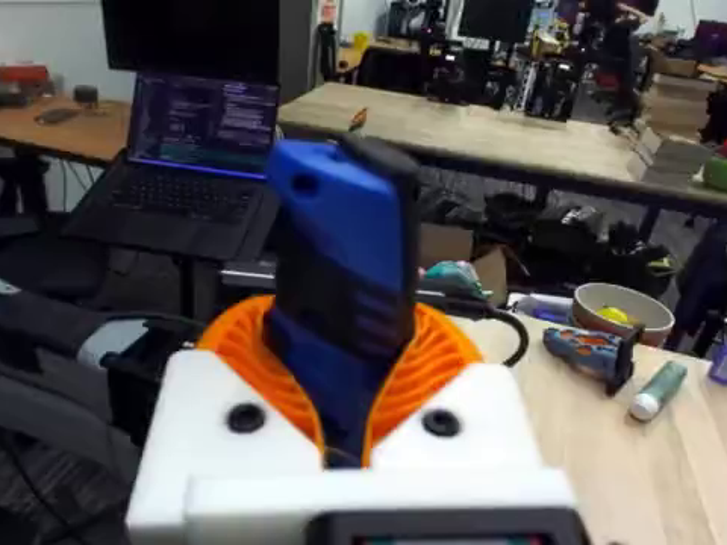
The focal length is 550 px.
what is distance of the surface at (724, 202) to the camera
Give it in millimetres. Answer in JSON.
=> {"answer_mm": 1873}
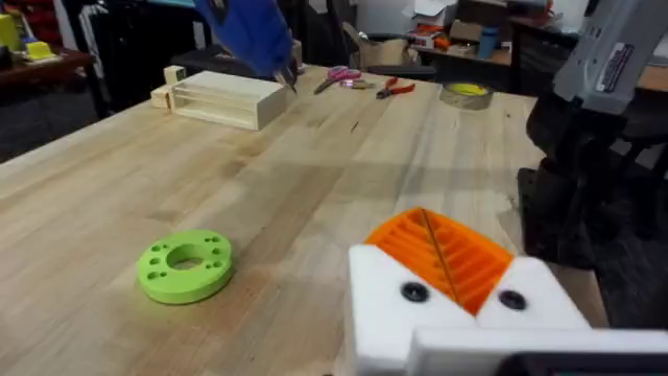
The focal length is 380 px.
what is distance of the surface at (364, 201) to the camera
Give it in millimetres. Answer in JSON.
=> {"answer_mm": 496}
